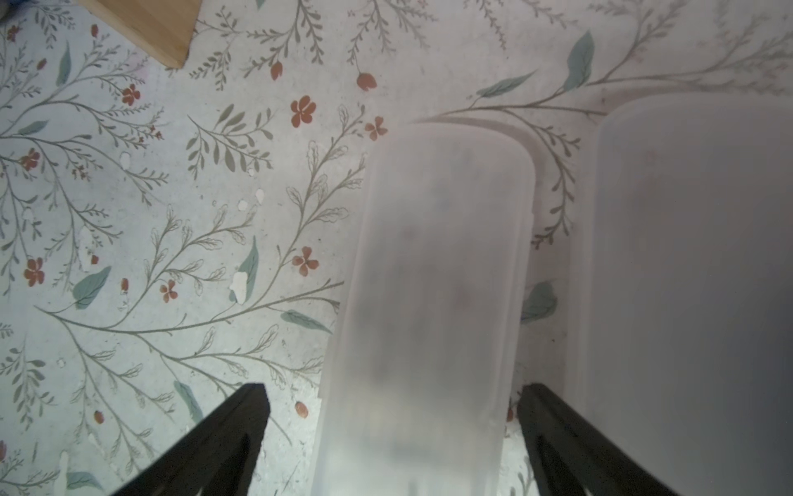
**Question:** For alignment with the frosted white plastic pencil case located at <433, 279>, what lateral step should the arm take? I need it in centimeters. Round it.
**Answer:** That's 2 centimeters right.

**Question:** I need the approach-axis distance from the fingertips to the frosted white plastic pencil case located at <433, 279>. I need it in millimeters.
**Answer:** Roughly 50 millimeters.

